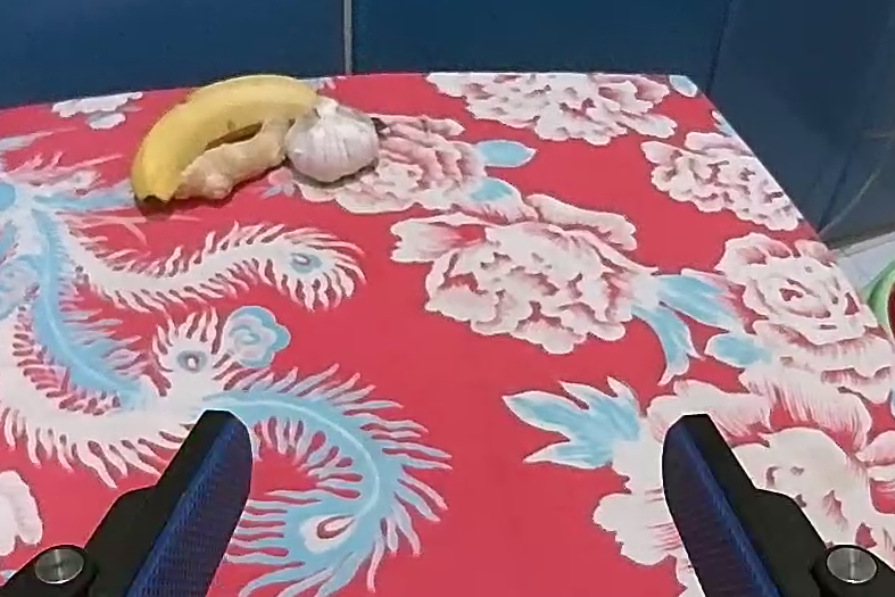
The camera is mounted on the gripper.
Which half of the photo, left or right, would you crop off to get rid of the banana at pixel (218, 126)? Answer: left
If the picture stays fixed, which way must the frame move to put the banana at pixel (218, 126) in the centre, left or right? Answer: left
